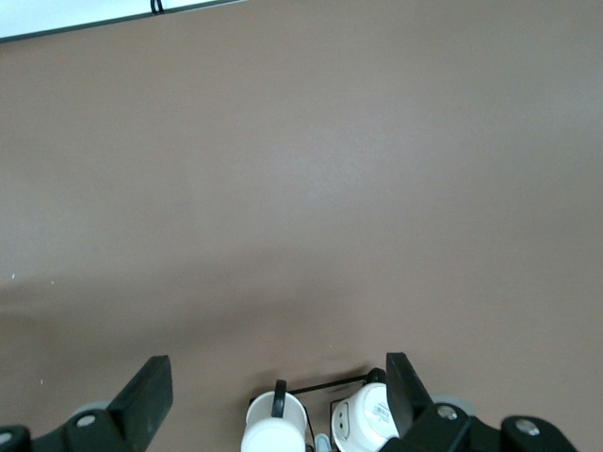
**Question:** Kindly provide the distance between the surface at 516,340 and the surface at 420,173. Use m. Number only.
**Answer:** 0.342

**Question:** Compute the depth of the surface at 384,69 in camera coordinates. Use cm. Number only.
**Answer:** 58.9

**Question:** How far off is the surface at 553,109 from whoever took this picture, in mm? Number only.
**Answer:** 605

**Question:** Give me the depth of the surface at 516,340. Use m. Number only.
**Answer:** 0.636

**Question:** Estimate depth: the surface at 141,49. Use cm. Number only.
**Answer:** 57.3

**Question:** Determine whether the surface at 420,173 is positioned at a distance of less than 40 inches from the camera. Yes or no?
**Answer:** Yes.

